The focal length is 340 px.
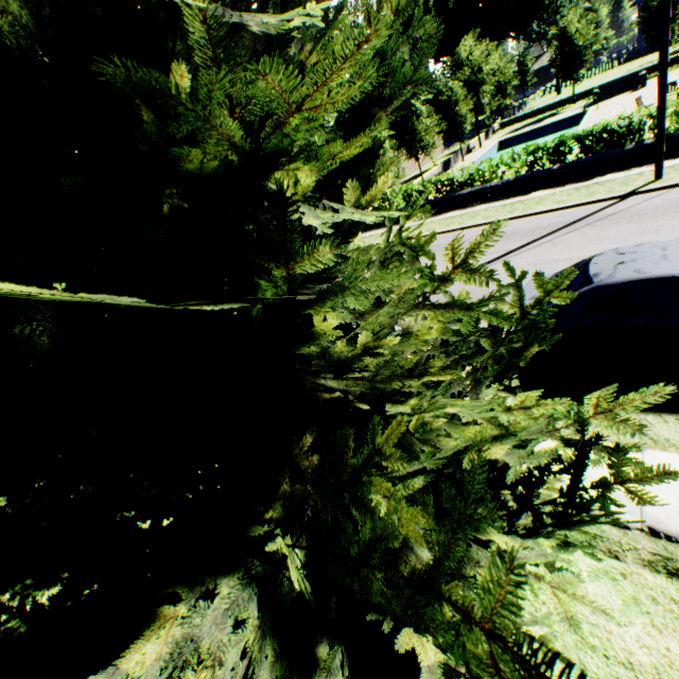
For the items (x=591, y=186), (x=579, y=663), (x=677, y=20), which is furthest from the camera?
(x=677, y=20)

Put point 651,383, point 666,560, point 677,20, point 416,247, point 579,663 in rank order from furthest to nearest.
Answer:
point 677,20 > point 651,383 > point 666,560 > point 579,663 > point 416,247

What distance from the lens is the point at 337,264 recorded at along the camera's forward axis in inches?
80.4

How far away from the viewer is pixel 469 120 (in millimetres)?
28484

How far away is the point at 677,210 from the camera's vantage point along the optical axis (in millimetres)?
9289

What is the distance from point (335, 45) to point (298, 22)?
1.46m

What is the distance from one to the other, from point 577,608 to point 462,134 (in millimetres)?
34190

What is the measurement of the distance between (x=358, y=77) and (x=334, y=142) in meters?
0.33

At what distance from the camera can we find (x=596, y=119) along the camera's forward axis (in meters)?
24.4

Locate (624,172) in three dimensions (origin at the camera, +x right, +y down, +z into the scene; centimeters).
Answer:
(1093, -641, 1302)

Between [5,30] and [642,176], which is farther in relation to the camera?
[642,176]

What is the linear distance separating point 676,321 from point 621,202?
9061 mm

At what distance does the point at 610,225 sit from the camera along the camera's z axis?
10.0 m

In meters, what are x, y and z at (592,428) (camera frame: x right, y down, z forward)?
(3.62, 1.27, 4.85)

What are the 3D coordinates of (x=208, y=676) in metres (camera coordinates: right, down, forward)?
(-0.46, 1.19, 1.20)

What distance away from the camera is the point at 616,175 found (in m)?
13.0

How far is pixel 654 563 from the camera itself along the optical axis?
345 cm

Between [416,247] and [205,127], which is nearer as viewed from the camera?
[205,127]

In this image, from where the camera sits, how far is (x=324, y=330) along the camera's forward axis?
156 centimetres

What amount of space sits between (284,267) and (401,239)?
173cm

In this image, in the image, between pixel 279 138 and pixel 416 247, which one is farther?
pixel 416 247

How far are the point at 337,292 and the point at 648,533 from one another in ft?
15.2

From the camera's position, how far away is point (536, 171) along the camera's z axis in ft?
49.9
